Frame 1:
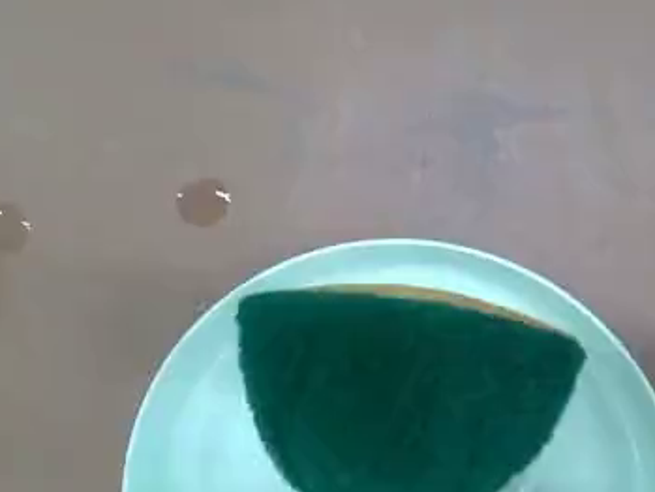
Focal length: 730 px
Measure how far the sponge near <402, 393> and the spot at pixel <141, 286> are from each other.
16.8cm.

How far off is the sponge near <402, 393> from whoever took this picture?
11.7cm.

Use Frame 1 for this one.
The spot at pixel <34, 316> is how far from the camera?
27.6cm.

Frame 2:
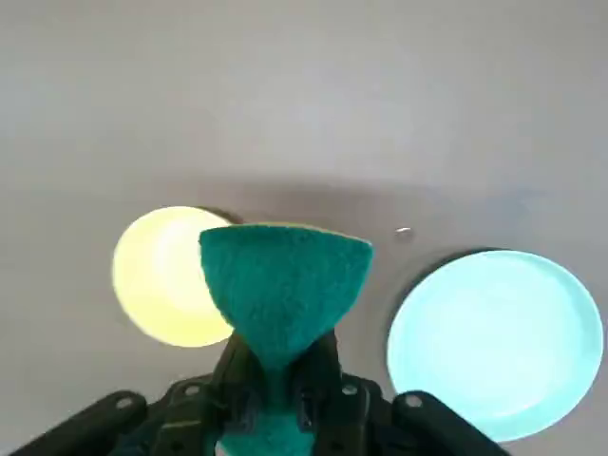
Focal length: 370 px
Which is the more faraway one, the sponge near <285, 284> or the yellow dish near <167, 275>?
The yellow dish.

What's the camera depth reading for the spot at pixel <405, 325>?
33.1cm.

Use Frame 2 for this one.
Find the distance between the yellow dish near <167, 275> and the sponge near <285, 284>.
25.0cm.

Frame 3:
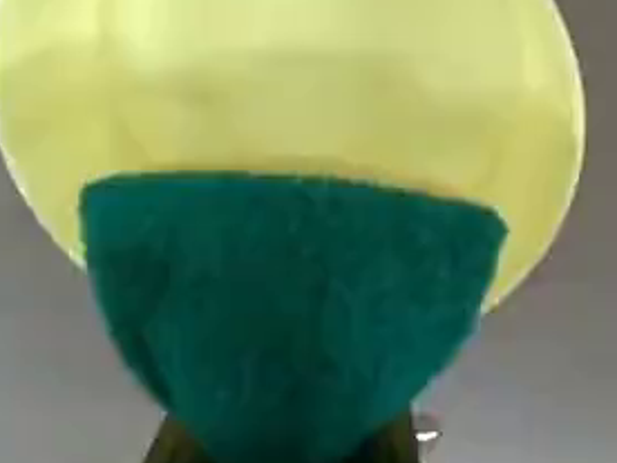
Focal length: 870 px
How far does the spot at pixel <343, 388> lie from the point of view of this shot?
12.6cm.

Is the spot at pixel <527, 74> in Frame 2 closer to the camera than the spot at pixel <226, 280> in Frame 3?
No.

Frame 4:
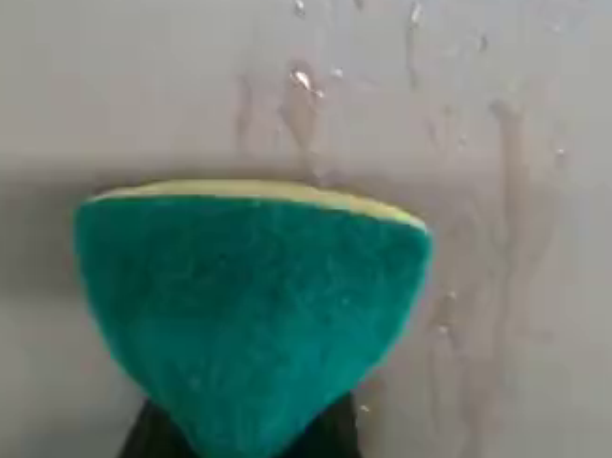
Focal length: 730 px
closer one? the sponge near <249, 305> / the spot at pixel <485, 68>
The sponge near <249, 305>.

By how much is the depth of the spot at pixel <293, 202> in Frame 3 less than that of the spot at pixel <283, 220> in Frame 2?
20.0cm.

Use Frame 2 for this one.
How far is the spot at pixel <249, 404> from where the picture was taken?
10.6cm.

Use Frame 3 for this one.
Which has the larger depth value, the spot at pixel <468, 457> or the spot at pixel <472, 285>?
The spot at pixel <468, 457>.

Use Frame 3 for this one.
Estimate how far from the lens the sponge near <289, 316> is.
12.6cm.

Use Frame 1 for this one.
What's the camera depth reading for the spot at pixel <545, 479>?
22.9cm.

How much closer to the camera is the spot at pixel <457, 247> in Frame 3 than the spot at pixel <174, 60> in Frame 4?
2.5cm.

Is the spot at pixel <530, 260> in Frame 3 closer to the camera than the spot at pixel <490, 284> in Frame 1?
Yes.

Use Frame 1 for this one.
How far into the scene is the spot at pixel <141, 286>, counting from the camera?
26.6cm.

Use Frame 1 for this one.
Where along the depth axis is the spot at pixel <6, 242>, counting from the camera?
27.8cm.

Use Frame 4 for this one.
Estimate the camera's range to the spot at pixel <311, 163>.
16.3cm.

